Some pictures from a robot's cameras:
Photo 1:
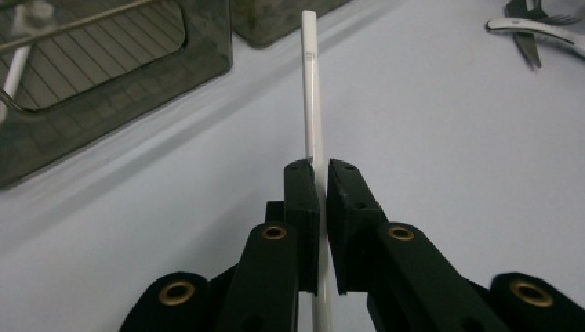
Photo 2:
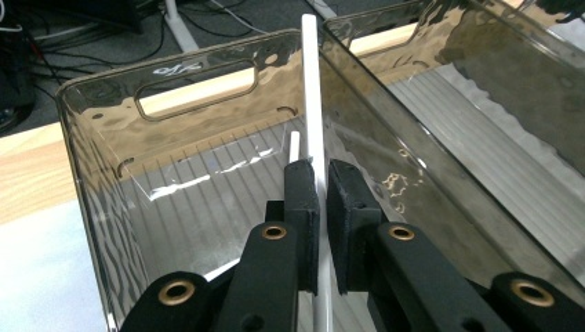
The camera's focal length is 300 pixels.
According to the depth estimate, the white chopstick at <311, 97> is 12.3 cm from the camera.
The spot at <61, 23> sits 135.2 cm from the camera.
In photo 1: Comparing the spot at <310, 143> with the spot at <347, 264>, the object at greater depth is the spot at <310, 143>.
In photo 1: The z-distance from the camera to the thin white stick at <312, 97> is 12.0 cm.
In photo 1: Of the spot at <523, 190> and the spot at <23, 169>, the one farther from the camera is the spot at <523, 190>.
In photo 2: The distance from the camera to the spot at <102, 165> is 18.2 cm.
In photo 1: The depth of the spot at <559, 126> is 21.6 cm.
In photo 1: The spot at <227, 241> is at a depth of 14.9 cm.
